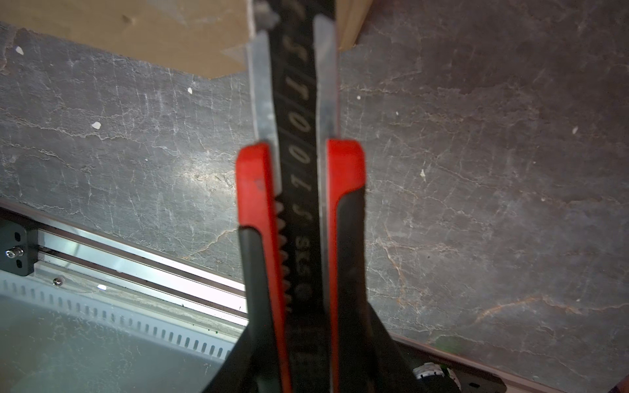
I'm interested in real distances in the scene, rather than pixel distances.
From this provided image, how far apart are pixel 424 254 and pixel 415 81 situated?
0.558 ft

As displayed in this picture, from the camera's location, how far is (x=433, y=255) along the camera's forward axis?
0.248 meters

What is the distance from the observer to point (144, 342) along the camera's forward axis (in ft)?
0.970

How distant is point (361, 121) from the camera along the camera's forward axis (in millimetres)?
208

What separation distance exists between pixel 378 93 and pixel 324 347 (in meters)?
0.195

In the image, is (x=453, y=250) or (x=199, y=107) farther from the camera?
(x=453, y=250)

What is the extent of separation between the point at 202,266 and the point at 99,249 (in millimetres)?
120

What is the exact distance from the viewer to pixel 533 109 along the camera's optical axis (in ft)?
0.657

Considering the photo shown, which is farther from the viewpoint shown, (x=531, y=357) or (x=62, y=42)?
(x=531, y=357)

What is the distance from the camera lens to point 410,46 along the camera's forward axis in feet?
0.619

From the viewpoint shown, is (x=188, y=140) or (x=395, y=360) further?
(x=188, y=140)

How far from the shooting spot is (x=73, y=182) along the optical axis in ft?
0.767

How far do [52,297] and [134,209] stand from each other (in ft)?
0.575

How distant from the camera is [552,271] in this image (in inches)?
9.82

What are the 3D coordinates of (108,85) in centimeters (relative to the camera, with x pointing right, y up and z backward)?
(-18.8, 9.1, -20.5)

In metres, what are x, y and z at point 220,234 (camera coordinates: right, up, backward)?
(-0.100, -0.046, -0.248)

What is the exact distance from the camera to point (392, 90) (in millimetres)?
199

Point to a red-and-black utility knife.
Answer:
(299,153)
